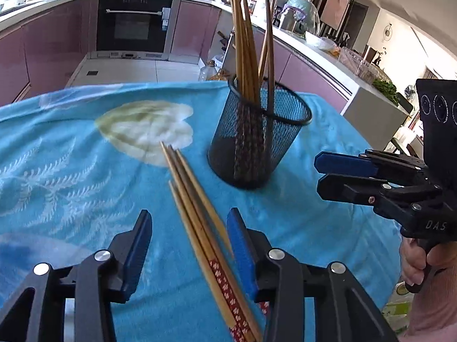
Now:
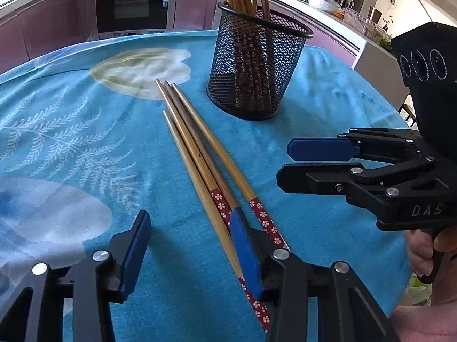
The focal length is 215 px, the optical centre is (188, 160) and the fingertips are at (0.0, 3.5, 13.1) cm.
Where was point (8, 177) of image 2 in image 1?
[26, 233]
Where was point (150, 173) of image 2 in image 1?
[159, 243]
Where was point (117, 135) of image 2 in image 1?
[128, 202]
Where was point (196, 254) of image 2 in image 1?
[196, 310]
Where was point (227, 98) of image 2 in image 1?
[226, 169]
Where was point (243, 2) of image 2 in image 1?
[251, 78]
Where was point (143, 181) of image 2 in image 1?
[153, 250]
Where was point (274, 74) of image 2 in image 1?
[270, 151]
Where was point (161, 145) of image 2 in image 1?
[167, 216]
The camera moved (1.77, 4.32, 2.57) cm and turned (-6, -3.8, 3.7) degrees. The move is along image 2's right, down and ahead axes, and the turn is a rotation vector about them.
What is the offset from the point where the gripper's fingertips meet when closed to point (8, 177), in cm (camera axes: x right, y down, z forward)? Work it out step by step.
Match in image 1: (26, 233)
Lens distortion: too large to triangulate
Depth by eye: about 12.9 cm
Right of the camera: about -14.8 cm
Down from the camera: about 1.5 cm
From the fingertips = (right, down, depth) - fingertips = (-14.8, 1.5, 12.9) - (0.0, 3.5, 13.1) = (-14.8, -2.0, -0.2) cm
Would closing now pinch that exact spot? no
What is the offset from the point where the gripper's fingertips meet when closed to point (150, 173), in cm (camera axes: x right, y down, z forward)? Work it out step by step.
Match in image 1: (159, 243)
Lens distortion: too large to triangulate
Depth by eye: about 15.2 cm
Right of the camera = (x - centre x) * depth / focal length = (150 - 188) * 15.2 / 215 = -2.7 cm
Down from the camera = (y - centre y) * depth / focal length = (173 - 160) * 15.2 / 215 = 0.9 cm
From the fingertips = (right, down, depth) - fingertips = (-2.7, 0.9, 15.2) - (0.0, 3.5, 13.1) = (-2.7, -2.6, 2.1) cm
Would closing now pinch that exact spot? no
